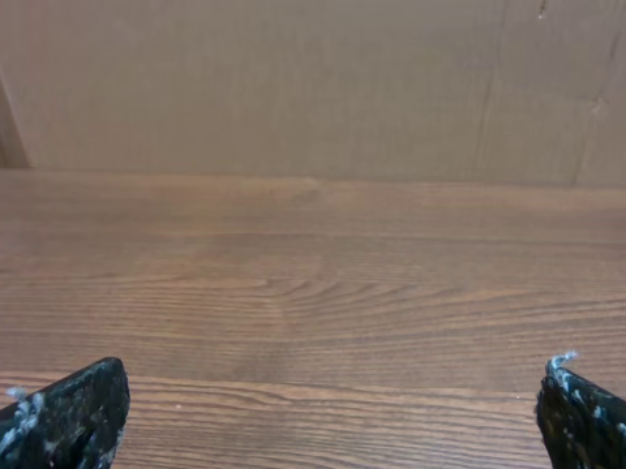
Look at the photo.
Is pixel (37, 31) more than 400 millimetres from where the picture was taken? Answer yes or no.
Yes

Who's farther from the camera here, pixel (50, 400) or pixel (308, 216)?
pixel (308, 216)

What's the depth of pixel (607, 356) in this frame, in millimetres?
314

